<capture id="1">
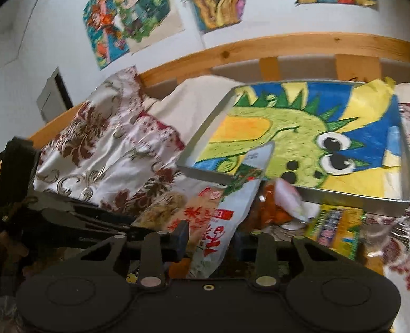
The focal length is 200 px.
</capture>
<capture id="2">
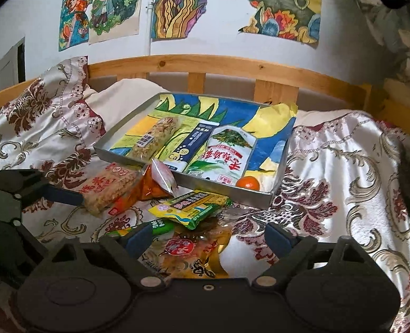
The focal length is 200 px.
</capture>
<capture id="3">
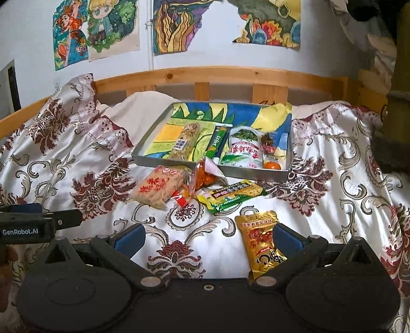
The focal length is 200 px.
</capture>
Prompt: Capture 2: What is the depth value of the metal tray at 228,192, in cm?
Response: 25.8 cm.

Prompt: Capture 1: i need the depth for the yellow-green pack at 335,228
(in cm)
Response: Looks like 14.5 cm.

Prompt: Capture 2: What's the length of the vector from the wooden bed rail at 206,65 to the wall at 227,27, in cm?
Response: It comes to 15.6 cm.

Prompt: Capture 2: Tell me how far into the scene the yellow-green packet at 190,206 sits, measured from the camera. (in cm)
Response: Maybe 21.4 cm.

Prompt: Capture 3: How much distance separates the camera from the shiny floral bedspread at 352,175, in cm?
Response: Around 30.4 cm.

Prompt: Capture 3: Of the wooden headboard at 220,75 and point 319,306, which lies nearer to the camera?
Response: Point 319,306 is nearer the lens.

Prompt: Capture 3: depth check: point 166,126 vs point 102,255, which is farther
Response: That would be point 166,126.

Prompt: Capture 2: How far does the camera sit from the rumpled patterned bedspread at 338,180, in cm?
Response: The camera is 24.2 cm from the rumpled patterned bedspread at 338,180.

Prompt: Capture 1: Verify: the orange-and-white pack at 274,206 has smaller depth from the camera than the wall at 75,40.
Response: Yes

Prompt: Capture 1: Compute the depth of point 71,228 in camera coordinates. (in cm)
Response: About 13.1 cm from the camera.

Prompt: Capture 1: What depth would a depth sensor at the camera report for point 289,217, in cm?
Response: 19.0 cm.

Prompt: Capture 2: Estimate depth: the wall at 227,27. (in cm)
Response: It's roughly 47.8 cm from the lens.

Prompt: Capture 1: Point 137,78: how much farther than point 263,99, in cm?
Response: Estimated 19.5 cm.

